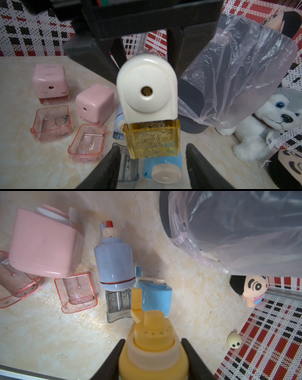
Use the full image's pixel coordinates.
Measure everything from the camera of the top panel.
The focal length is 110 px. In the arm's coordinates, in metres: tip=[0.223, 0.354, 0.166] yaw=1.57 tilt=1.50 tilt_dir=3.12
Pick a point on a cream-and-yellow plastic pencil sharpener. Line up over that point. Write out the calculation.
Cream-and-yellow plastic pencil sharpener: pixel (146, 91)
Where the gripper would land: (152, 153)
Error right in the image ≈ -0.020 m
Error up in the image ≈ 0.011 m
Image right, in the arm's axes = (cos(yaw), sin(yaw)) = (cos(1.57), sin(1.57)) = (0.001, 1.000)
Image up, in the arm's axes = (-sin(yaw), cos(yaw)) = (-1.000, 0.001)
Move = error right × image right + error up × image up = -0.020 × (0.001, 1.000) + 0.011 × (-1.000, 0.001) = (-0.011, -0.020) m
Target = tip + move = (0.223, 0.354) + (-0.011, -0.020) = (0.212, 0.334) m
Distance to move = √((-0.011)² + (-0.020)²) = 0.023 m
Lined up already (within 0.02 m)? 0.023 ≥ 0.02, so no
